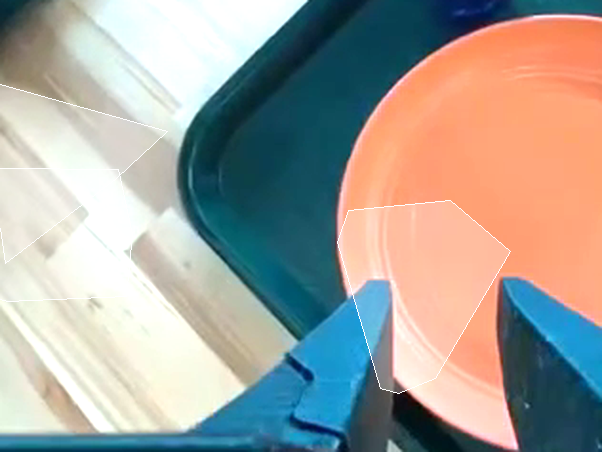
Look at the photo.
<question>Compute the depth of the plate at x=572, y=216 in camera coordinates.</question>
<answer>13.9 inches</answer>
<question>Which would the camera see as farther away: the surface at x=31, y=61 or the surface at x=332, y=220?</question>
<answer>The surface at x=31, y=61</answer>
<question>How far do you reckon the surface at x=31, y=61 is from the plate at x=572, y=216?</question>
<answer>16.4 inches</answer>
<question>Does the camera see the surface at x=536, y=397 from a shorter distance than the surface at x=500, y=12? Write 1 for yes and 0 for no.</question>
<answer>1</answer>
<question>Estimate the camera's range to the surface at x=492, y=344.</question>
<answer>13.9 inches</answer>
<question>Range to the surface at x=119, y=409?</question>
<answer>16.6 inches</answer>
